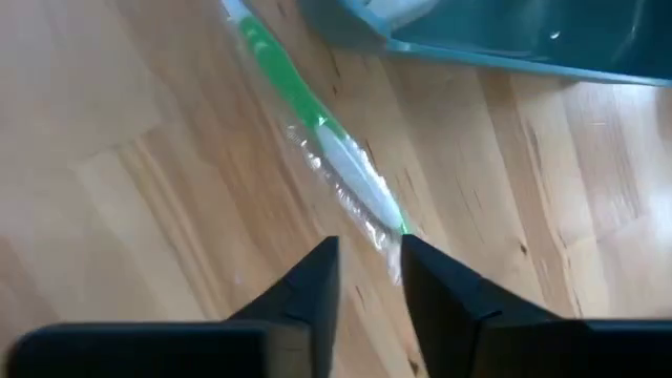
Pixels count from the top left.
Question: Across and up/down, how far is the green-handled toothbrush at (351, 164) from where the TCP is pointing? A rough figure will do.
Answer: left: 1cm, up: 1cm

Question: Robot, how far forward along the tool axis is the green-handled toothbrush at (351, 164) from your fingertips?
(1) 20cm
(2) 10cm
(3) 5cm
Answer: 3

